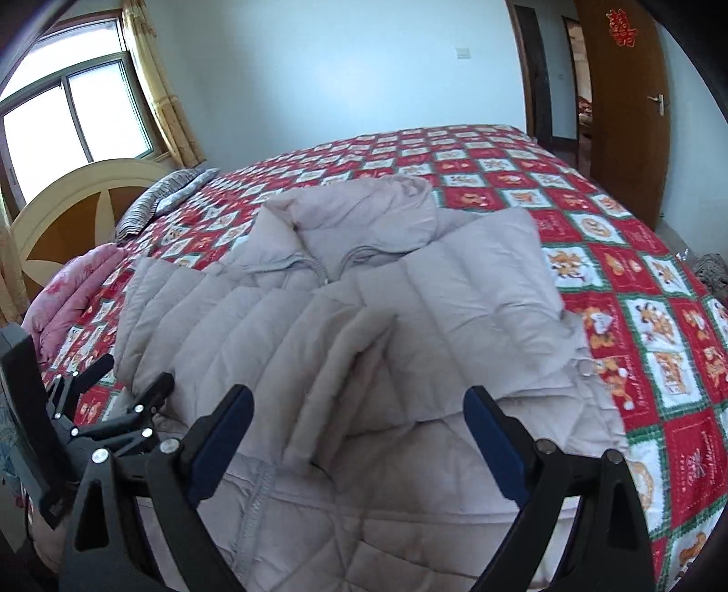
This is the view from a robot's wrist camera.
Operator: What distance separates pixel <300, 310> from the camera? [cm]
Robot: Approx. 21.3 centimetres.
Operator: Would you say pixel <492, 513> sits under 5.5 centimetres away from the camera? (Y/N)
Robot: N.
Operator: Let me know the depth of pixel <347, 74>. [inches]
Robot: Approx. 56.8 inches.
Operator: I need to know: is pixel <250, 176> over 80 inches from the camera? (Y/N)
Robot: N.
